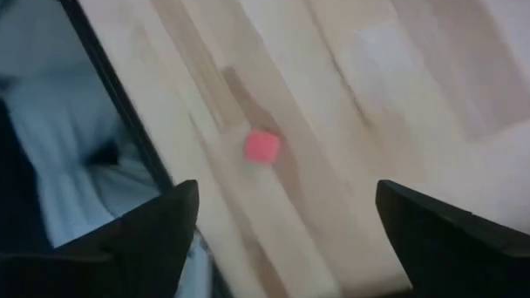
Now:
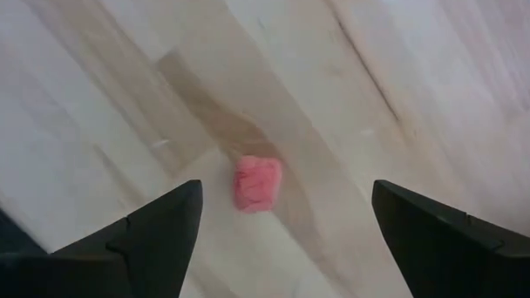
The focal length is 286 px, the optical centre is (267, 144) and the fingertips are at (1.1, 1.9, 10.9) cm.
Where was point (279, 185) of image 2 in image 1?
[276, 152]
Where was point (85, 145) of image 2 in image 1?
[183, 111]
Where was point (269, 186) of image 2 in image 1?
[270, 151]
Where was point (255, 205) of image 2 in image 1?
[261, 160]
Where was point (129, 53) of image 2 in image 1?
[208, 63]
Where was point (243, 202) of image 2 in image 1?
[254, 157]
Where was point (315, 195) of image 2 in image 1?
[302, 165]
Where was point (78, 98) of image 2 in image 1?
[183, 85]
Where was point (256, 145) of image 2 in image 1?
[269, 126]
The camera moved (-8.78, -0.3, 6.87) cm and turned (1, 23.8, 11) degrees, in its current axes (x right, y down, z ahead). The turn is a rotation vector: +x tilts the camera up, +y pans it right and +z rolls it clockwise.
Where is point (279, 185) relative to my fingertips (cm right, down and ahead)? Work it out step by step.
In image 1: (276, 152)
Lens distortion: small
Without the rotation = (276, 152) rotated by (-1, -23.8, -11) degrees = (154, 168)
Shift in x = 154 - 279 = -125 px
Pixels from centre = 154 - 267 = -113 px
Depth = (focal length * move right - pixels from centre * move ahead) / shift = (286 * (-8.78) - (-113) * 6.87) / (-125) = (-2511.08 - (-776.31)) / (-125) = -1734.77 / (-125) = 13.9 cm
Right of the camera = (x - centre x) * depth / focal length = (279 - 267) * 13.9 / 286 = 0.6 cm
Down from the camera = (y - centre y) * depth / focal length = (185 - 144) * 13.9 / 286 = 2.0 cm
From the fingertips = (right, down, depth) - fingertips = (0.6, 2.0, 13.9) - (1.1, 1.9, 10.9) = (-0.5, 0.1, 3.0) cm
Between the fingers? no
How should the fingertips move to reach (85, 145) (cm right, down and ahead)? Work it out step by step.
In image 1: (183, 111)
Lens distortion: small
Without the rotation = (183, 111) rotated by (-1, -23.8, -11) degrees = (20, 143)
Shift in x = 20 - 85 = -65 px
Pixels from centre = 20 - 267 = -247 px
Depth = (focal length * move right - pixels from centre * move ahead) / shift = (286 * (-8.78) - (-247) * 6.87) / (-65) = (-2511.08 - (-1696.89)) / (-65) = -814.19 / (-65) = 12.5 cm
Right of the camera ≈ -8.1 cm
Down from the camera ≈ 0.0 cm
From the fingertips = (right, down, depth) - fingertips = (-8.1, 0.0, 12.5) - (1.1, 1.9, 10.9) = (-9.2, -1.9, 1.6) cm
Between the fingers? no
